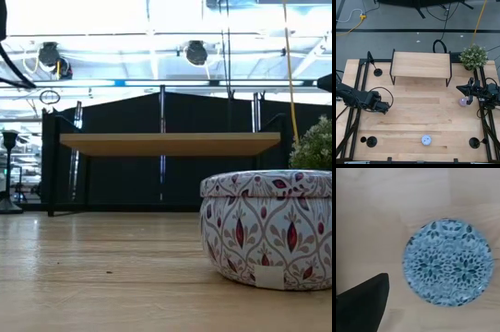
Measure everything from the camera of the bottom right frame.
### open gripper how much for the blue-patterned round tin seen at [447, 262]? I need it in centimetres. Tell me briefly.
Maybe 6.1 cm.

